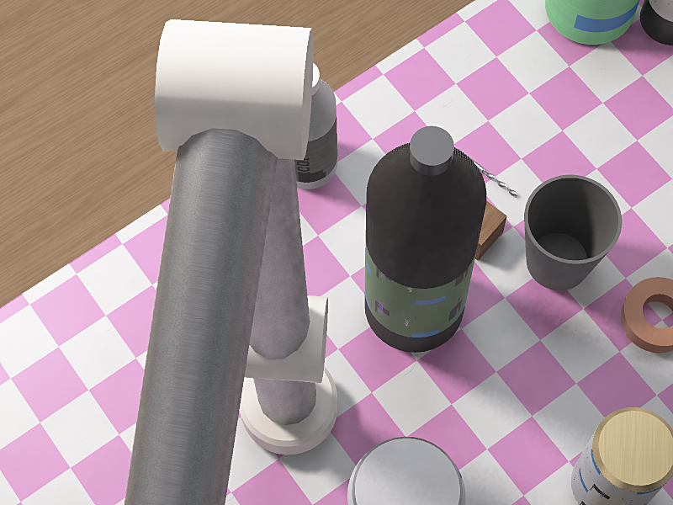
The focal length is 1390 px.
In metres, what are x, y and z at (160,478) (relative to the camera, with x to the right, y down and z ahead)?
(-0.083, 0.106, 0.655)

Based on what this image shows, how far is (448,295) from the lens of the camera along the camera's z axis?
1101 mm

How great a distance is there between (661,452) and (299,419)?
293 mm

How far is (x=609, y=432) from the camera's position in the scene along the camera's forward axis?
41.77 inches

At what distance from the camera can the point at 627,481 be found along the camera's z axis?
41.20 inches

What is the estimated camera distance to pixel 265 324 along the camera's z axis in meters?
0.92

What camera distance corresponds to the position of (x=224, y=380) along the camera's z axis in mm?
660

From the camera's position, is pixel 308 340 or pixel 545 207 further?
pixel 545 207

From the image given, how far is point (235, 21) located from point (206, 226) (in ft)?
5.31

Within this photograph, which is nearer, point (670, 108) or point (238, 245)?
point (238, 245)

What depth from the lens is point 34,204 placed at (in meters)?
2.11

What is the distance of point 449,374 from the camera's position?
1.21 m

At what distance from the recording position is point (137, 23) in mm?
2230

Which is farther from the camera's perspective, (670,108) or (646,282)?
(670,108)

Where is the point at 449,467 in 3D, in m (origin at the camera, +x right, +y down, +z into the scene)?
(0.084, 0.159, 1.032)

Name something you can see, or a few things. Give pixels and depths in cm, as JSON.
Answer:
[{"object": "bottle", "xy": [421, 240], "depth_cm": 99.6}]

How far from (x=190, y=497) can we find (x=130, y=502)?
31 mm

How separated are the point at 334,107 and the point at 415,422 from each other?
10.93 inches
